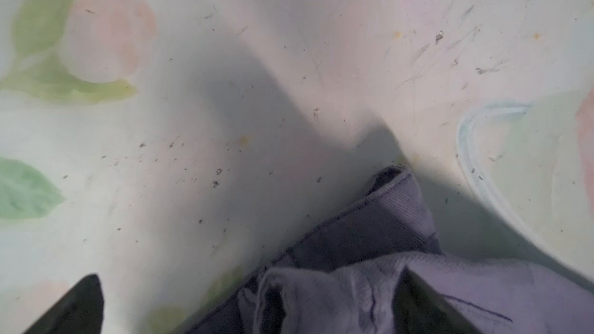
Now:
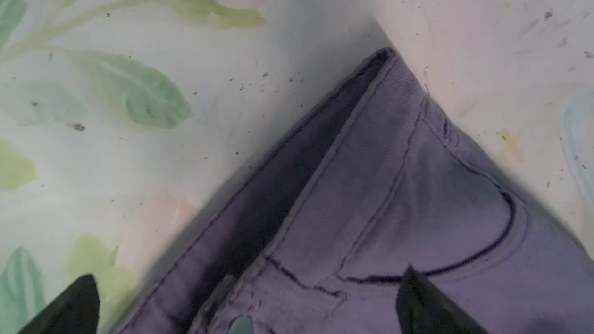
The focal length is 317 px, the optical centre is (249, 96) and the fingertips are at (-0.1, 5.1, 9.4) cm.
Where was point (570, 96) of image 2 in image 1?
[464, 113]
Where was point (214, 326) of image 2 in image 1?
out of view
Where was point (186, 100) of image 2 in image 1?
[55, 185]
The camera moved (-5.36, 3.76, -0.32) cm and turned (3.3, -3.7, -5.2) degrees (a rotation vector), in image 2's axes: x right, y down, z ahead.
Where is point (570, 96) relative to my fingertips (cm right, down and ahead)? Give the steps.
Match in image 1: (464, 113)
Lens distortion: small
With the camera's turn undone = (464, 113) rotated by (-3.3, 3.7, 5.2) degrees = (493, 154)
Shift in x = 493 - 570 = -77 px
Pixels from centre = 493 - 249 = 244 px
Depth = (focal length × move right - pixels from centre × move ahead) / shift = (317 × (-5.36) - 244 × (-0.32)) / (-77) = (-1699.12 - (-78.08)) / (-77) = -1621.04 / (-77) = 21.1 cm
Right of the camera = (x - centre x) × depth / focal length = (570 - 249) × 21.1 / 317 = 21.4 cm
Down from the camera = (y - centre y) × depth / focal length = (96 - 96) × 21.1 / 317 = 0.0 cm
Offset = (right, down, depth) - fingertips = (21.4, 0.0, 21.1) - (-0.1, 5.1, 9.4) = (21.5, -5.1, 11.7) cm
Would closing now pinch that exact spot? no
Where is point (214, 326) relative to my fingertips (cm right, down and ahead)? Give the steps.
Match in image 1: out of view, so can't triangulate
Estimated depth ≈ 15.0 cm
Right of the camera ≈ -1.6 cm
Down from the camera ≈ 10.1 cm
Offset = (right, down, depth) - fingertips = (-1.6, 10.1, 15.0) - (-0.1, 5.1, 9.4) = (-1.5, 5.0, 5.6) cm
Would closing now pinch that exact spot? no
